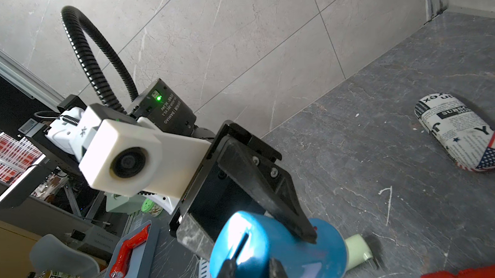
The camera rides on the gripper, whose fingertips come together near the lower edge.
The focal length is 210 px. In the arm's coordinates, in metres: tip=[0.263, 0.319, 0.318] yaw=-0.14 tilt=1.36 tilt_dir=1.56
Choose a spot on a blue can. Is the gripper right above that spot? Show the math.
Blue can: at (313, 263)
Going straight down, the gripper lands at: (256, 268)
Gap right in the picture ≈ 0.014 m
Gap up in the picture ≈ 0.013 m
Picture right, in the arm's axes = (cos(yaw), sin(yaw)) = (cos(-0.14), sin(-0.14)) = (0.990, -0.140)
Picture up, in the arm's axes = (-sin(yaw), cos(yaw)) = (0.140, 0.990)
Move = gap right · picture right + gap up · picture up = 0.014 · (0.990, -0.140) + 0.013 · (0.140, 0.990) = (0.016, 0.011) m
Target = tip + move = (0.263, 0.319) + (0.016, 0.011) = (0.279, 0.330) m
Distance to move = √(0.016² + 0.011²) = 0.019 m
Lined up (within 0.02 m)? 0.019 < 0.02, so yes
